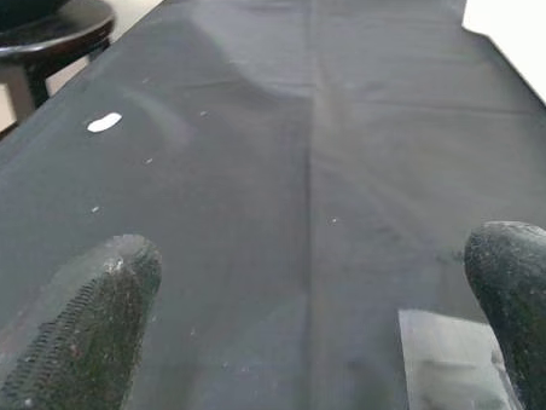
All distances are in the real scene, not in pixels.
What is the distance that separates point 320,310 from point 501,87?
300mm

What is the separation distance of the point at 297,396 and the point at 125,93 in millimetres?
282

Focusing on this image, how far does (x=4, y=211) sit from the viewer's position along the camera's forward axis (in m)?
0.261

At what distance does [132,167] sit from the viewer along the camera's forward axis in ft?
0.979

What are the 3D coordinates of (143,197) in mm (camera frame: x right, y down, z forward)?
(-71, -4, 273)

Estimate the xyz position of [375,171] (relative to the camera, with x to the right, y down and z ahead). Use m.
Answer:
(0.062, -0.021, 0.298)

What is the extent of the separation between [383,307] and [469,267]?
0.372ft

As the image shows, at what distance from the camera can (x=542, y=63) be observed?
40.3cm

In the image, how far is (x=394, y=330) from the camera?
0.659 ft

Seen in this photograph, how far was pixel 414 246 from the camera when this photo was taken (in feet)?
0.799

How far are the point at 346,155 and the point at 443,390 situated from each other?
16.6 cm

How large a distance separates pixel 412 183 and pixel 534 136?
118 millimetres

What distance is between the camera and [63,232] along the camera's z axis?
248 mm

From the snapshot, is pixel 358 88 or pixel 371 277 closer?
pixel 371 277

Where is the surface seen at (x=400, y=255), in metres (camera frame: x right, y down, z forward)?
(0.061, 0.024, 0.237)

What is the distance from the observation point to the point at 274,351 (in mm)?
193

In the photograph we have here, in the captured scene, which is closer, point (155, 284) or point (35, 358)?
point (35, 358)

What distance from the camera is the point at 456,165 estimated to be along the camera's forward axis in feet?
1.004

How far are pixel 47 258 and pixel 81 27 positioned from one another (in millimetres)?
398

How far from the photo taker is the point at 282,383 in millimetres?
182

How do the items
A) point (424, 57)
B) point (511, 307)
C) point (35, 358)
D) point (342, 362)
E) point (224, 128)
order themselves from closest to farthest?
point (35, 358), point (511, 307), point (342, 362), point (224, 128), point (424, 57)

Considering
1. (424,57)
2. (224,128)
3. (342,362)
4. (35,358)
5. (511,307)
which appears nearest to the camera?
(35,358)

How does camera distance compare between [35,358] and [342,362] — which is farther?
[342,362]
